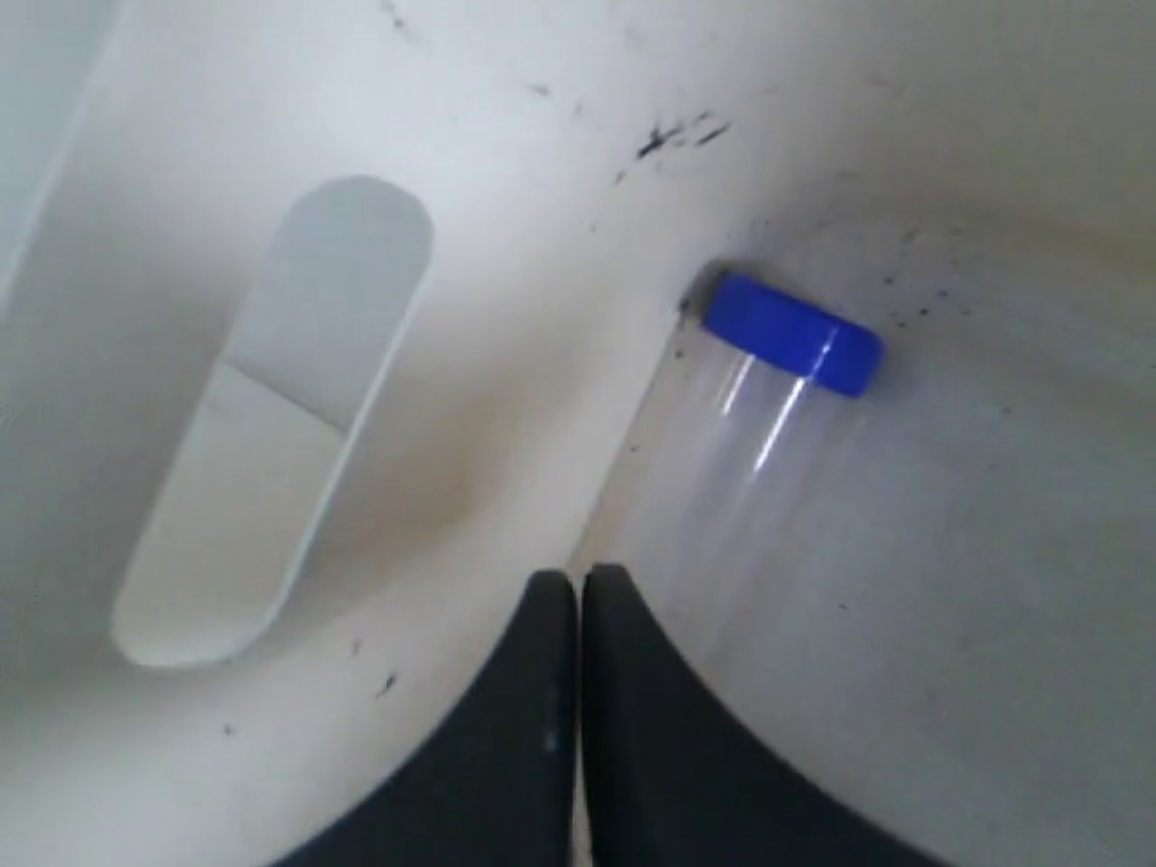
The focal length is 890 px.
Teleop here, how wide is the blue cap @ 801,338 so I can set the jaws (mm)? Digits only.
13

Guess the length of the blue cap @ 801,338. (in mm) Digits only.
34

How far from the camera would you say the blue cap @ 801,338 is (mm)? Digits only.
168

